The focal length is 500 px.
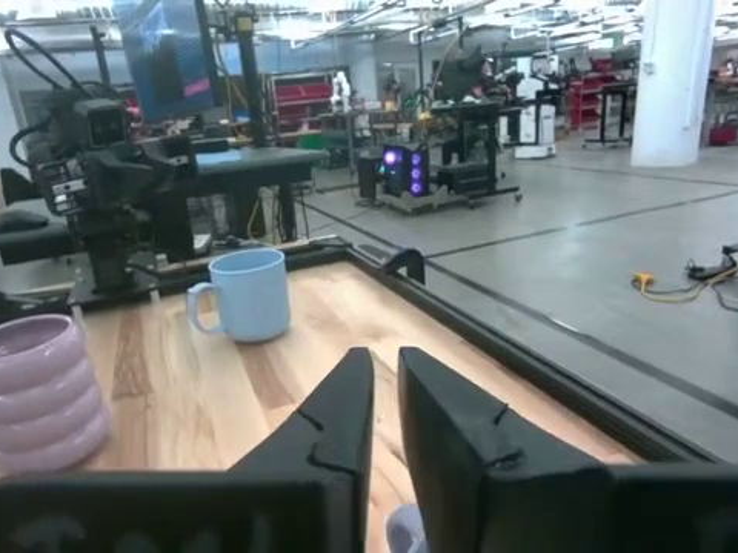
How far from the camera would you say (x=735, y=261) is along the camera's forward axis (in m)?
3.307

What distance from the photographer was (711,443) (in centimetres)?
176.4

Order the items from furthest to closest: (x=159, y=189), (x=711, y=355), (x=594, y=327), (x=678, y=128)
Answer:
1. (x=678, y=128)
2. (x=594, y=327)
3. (x=711, y=355)
4. (x=159, y=189)

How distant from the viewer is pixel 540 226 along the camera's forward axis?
176.74 inches

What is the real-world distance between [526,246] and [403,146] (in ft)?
6.129

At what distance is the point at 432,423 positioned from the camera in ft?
0.270

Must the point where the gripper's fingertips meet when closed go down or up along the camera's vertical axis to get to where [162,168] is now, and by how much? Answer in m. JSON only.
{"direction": "up", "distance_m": 0.145}

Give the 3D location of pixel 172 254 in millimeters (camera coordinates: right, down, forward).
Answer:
(-432, -49, 1064)

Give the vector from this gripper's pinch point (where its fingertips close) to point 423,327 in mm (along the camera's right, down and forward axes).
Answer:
(58, 41, 471)

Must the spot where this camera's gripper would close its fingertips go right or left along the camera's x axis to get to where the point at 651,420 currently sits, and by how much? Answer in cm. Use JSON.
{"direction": "right", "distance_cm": 20.2}

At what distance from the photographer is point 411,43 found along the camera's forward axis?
5.897 metres

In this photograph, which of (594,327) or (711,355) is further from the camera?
(594,327)

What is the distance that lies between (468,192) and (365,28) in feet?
7.512

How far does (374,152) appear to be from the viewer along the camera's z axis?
219.49 inches

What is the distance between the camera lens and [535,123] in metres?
6.572

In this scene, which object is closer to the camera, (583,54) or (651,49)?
(651,49)

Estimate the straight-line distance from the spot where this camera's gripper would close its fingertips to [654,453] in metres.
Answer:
0.327

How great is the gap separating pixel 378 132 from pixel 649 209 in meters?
2.899

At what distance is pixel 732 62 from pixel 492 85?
3.092 meters

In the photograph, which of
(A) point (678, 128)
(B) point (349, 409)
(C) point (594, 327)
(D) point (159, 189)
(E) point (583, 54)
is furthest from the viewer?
(E) point (583, 54)

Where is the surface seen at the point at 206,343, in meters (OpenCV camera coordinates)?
(-0.194, 0.080, 0.579)

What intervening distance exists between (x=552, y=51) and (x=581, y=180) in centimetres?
173.3

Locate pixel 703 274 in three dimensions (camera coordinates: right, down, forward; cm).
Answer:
(206.3, -1.3, 320.1)

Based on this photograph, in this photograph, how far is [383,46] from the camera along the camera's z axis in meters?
5.835

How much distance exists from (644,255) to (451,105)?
2421mm

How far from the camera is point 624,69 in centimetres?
663.4

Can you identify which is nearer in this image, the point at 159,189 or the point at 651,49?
the point at 159,189
